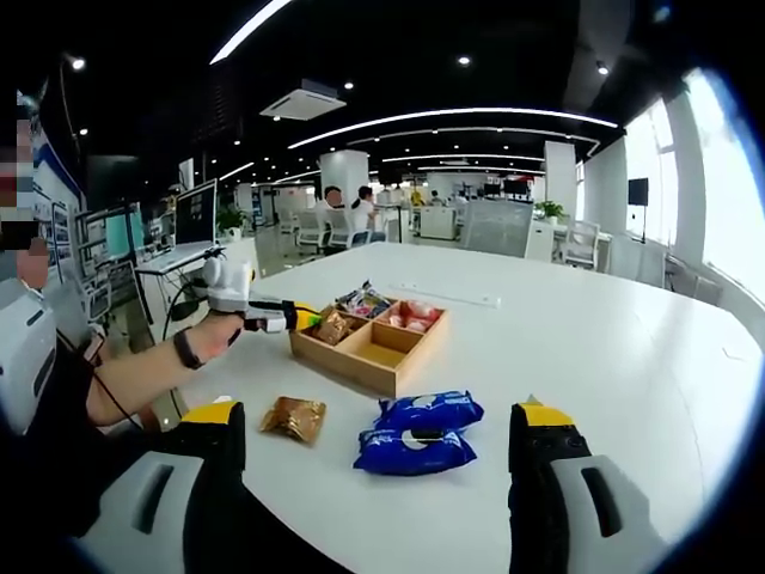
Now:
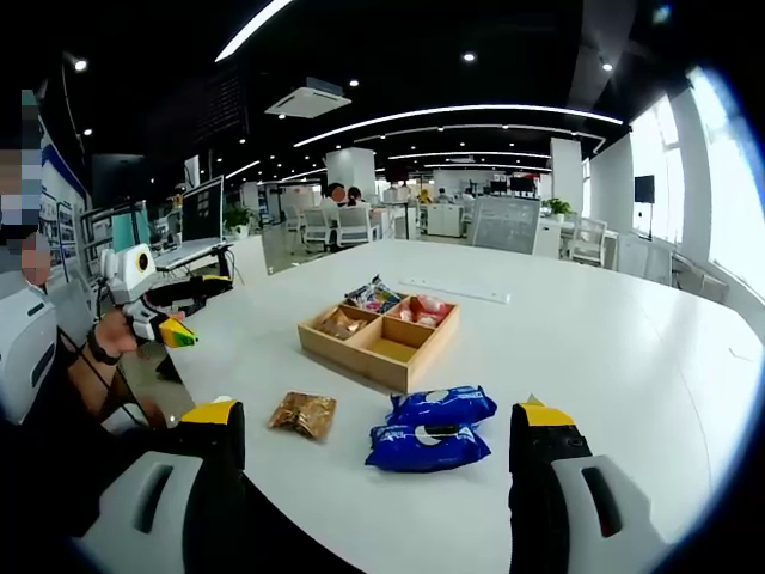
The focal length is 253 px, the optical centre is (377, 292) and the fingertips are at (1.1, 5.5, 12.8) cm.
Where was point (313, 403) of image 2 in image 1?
[304, 408]
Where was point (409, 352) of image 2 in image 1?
[398, 357]
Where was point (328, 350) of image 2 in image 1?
[317, 356]
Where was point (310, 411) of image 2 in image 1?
[300, 416]
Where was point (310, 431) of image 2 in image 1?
[300, 435]
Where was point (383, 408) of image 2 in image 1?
[371, 412]
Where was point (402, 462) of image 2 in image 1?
[389, 465]
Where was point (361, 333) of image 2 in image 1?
[351, 338]
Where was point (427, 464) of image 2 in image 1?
[413, 468]
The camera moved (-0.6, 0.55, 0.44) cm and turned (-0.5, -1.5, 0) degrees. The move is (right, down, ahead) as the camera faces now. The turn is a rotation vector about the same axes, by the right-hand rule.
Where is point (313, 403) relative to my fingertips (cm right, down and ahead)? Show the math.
In image 1: (304, 408)
Lens distortion: small
With the camera's turn undone = (304, 408) rotated by (0.5, 1.5, 0) degrees = (311, 405)
Disparity in x = 311 - 313 = -2 px, too small to triangulate
Estimated depth ≈ 27.7 cm
Right of the camera ≈ -7.7 cm
Down from the camera ≈ 13.5 cm
Offset = (right, down, depth) - fingertips = (-7.7, 13.5, 27.7) - (1.1, 5.5, 12.8) = (-8.8, 8.0, 14.9) cm
Between the fingers? no
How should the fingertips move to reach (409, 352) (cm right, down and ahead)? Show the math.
In image 1: (398, 357)
Lens distortion: small
With the camera's turn undone = (398, 357) rotated by (0.5, 1.5, 0) degrees = (405, 355)
Disparity in x = 405 - 409 = -4 px, too small to triangulate
Estimated depth ≈ 38.6 cm
Right of the camera ≈ 5.0 cm
Down from the camera ≈ 9.4 cm
Offset = (right, down, depth) - fingertips = (5.0, 9.4, 38.6) - (1.1, 5.5, 12.8) = (3.9, 3.9, 25.8) cm
Between the fingers? no
